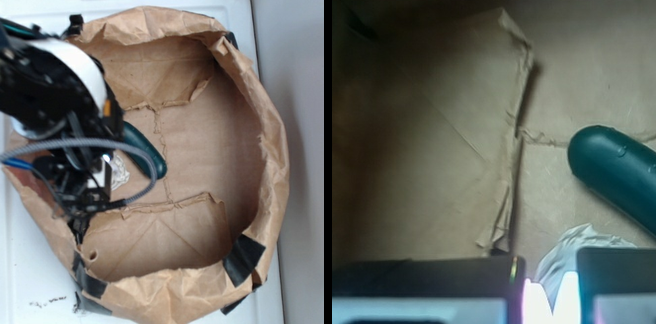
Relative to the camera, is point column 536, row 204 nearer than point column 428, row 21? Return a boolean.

true

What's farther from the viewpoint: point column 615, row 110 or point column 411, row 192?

point column 411, row 192

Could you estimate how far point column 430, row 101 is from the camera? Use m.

0.167 meters

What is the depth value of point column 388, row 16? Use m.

0.172 meters

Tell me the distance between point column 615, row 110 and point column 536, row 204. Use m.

0.054 meters

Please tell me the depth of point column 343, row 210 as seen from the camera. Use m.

0.168 meters

